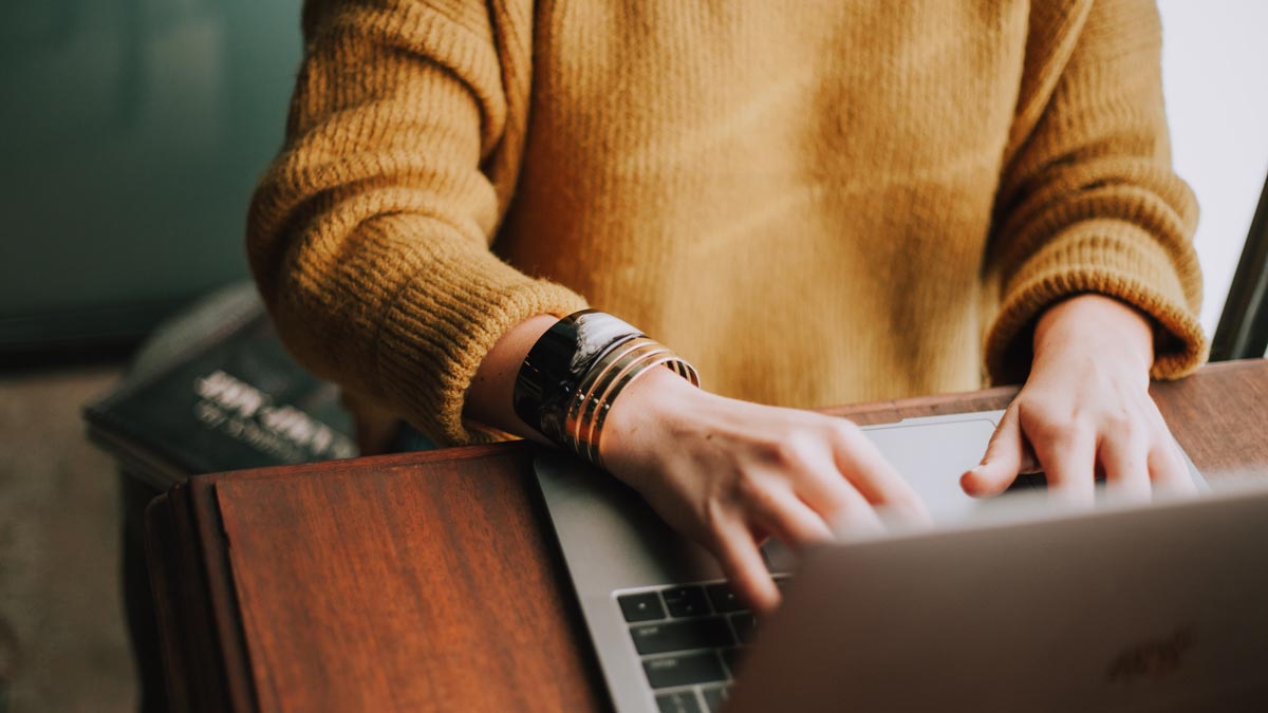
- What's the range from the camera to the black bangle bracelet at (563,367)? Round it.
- 63 cm
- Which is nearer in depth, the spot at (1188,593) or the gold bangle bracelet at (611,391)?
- the spot at (1188,593)
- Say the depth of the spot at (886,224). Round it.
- 90 cm
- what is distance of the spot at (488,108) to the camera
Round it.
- 78 cm
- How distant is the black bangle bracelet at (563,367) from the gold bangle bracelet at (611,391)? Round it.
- 3 cm
